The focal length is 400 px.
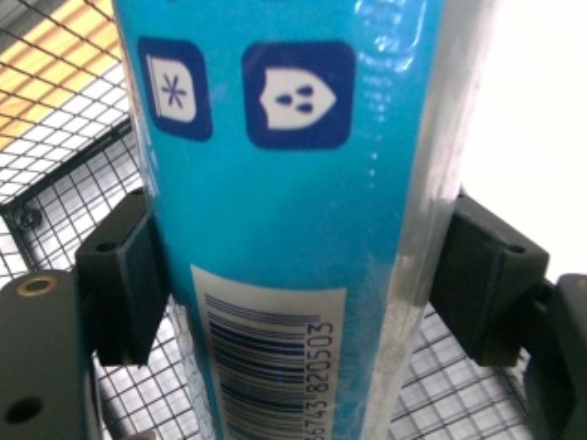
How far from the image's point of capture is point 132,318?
0.08 m

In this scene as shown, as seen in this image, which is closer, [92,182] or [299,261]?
[299,261]

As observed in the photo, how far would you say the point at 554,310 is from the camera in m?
0.07

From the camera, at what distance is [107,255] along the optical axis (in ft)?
0.23

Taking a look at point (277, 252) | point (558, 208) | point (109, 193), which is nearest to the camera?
point (277, 252)

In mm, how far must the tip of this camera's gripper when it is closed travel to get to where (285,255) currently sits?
47

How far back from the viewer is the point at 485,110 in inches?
7.75

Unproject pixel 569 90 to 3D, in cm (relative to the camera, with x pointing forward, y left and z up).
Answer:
(19.2, -12.8, 6.0)

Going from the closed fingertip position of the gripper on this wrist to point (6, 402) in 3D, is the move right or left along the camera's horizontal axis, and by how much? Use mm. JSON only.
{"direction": "left", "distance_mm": 35}

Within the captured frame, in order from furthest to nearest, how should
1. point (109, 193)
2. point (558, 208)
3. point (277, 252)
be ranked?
point (109, 193)
point (558, 208)
point (277, 252)

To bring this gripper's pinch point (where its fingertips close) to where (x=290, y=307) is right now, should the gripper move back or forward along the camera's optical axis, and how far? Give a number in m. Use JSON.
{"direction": "back", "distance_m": 0.041}

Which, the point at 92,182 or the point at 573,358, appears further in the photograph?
the point at 92,182

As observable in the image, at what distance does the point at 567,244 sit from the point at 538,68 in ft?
0.28

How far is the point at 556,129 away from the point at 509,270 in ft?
0.49

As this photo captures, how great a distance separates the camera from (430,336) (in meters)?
0.20

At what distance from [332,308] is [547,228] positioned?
17.2 centimetres

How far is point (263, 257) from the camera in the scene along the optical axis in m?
0.06

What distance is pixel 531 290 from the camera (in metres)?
0.08

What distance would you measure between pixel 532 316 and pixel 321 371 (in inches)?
1.67

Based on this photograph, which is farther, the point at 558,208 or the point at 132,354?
the point at 558,208

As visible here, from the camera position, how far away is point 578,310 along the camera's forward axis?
0.227ft

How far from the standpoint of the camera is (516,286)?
81 mm

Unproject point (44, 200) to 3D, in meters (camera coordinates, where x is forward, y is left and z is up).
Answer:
(0.229, 0.149, 0.012)

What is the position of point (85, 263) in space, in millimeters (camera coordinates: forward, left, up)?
(72, 39, -8)

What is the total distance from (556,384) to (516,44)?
6.91 inches

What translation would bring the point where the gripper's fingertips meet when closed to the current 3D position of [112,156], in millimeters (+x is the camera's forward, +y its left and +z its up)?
(115, 102, 32)

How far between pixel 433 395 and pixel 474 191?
104 millimetres
